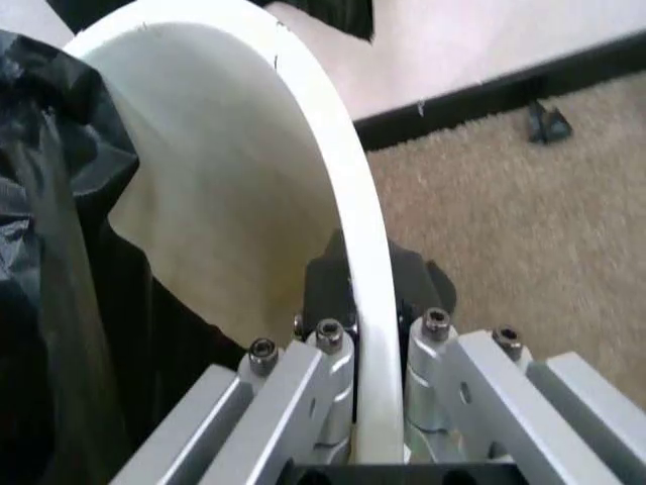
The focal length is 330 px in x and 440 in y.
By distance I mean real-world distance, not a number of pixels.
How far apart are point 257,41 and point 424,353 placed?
10.1 centimetres

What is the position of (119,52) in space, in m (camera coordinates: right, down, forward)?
(-0.093, -0.067, 0.152)

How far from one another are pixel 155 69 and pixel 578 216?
46.6 cm

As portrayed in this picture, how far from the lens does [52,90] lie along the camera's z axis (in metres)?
0.149

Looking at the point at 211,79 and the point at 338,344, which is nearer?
the point at 338,344

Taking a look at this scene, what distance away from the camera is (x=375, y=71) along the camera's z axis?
0.417m

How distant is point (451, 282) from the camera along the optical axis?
416mm

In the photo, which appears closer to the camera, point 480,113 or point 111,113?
point 111,113

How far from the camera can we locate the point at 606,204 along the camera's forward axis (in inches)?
15.58

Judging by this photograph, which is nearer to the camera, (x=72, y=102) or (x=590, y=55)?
(x=72, y=102)

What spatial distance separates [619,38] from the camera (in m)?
0.408

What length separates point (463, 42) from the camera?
39.3 centimetres

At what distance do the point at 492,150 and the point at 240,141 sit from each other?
403 mm

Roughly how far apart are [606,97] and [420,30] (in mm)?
277

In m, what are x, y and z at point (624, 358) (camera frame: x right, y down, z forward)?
(0.322, 0.090, 0.344)

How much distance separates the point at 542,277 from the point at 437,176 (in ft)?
0.530

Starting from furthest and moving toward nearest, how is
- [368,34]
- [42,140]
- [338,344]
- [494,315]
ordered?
1. [494,315]
2. [368,34]
3. [42,140]
4. [338,344]

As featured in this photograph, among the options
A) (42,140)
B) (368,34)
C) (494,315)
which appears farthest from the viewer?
(494,315)

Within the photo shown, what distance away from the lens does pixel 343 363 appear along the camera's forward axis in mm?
85

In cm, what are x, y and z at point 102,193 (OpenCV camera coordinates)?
(-10.5, -1.8, 15.8)

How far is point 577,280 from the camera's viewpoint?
0.379 meters

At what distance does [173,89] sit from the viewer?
0.166 metres

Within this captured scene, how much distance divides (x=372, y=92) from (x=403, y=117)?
0.196ft
